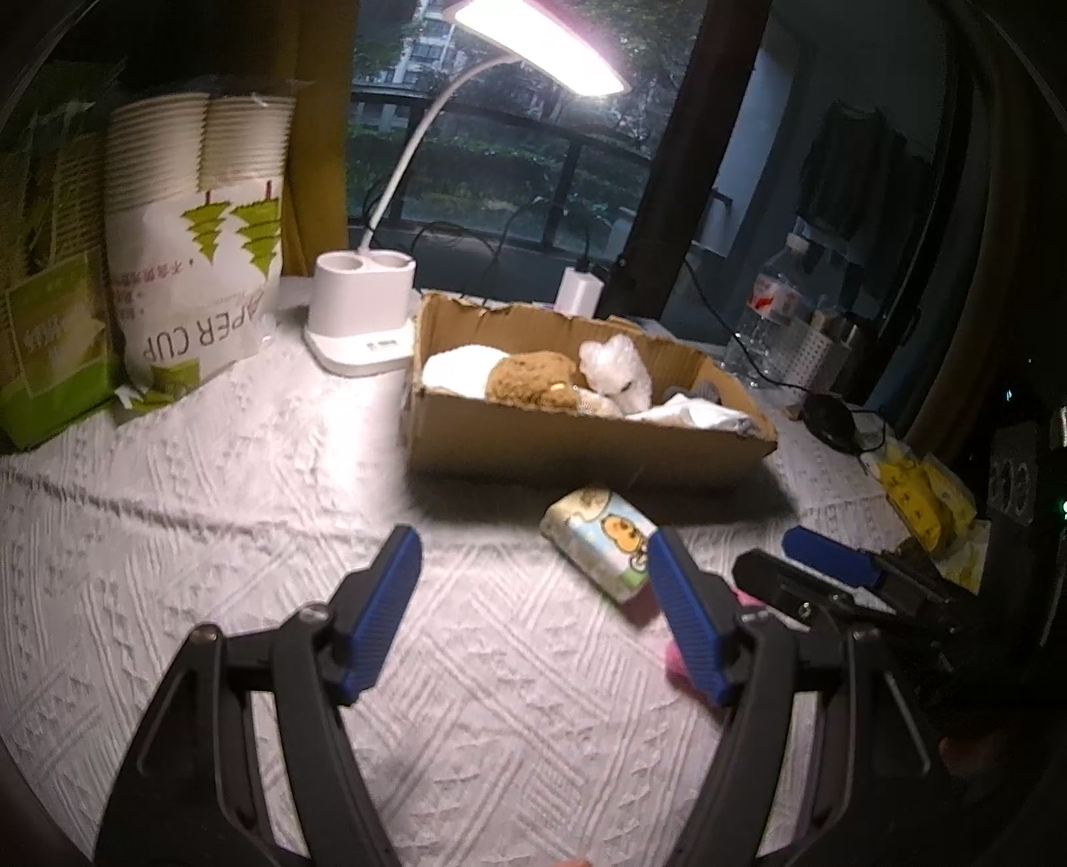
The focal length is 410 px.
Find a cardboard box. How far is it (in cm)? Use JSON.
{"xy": [465, 437], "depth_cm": 21.6}
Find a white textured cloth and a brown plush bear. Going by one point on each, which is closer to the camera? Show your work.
White textured cloth: at (524, 729), depth ≈ 13.8 cm
Brown plush bear: at (531, 377), depth ≈ 23.3 cm
Comparison: 13.8 < 23.3
Closer: white textured cloth
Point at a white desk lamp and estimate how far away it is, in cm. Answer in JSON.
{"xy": [365, 296], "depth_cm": 30.4}
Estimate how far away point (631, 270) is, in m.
0.575
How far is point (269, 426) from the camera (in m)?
0.225
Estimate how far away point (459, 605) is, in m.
0.180
